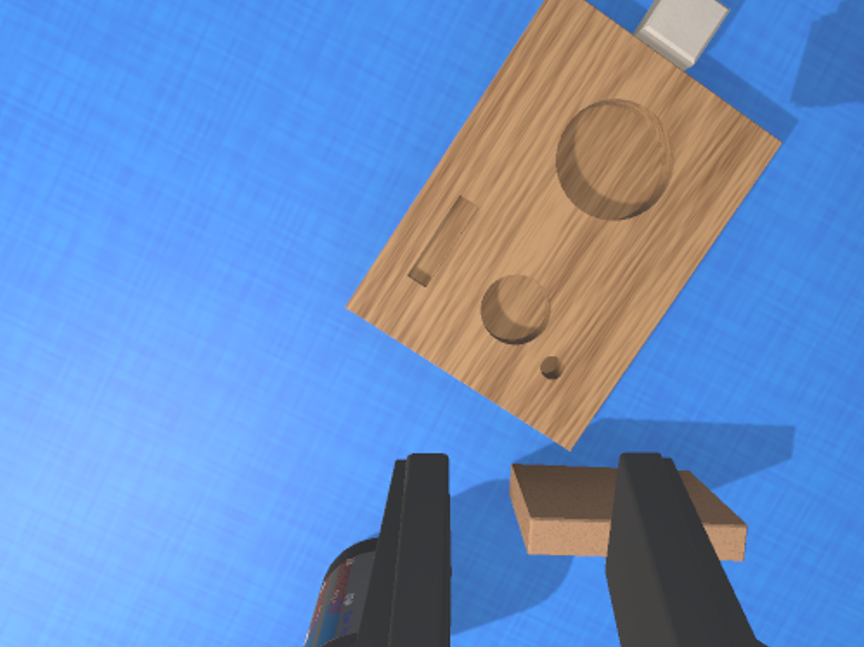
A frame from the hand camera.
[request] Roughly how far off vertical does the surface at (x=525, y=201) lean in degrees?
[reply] 90 degrees
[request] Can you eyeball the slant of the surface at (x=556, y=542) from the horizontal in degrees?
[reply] 0 degrees
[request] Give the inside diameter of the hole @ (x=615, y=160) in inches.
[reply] 2 inches
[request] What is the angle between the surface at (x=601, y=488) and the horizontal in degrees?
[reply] 90 degrees
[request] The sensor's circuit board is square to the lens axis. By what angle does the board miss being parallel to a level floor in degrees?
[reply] 8 degrees
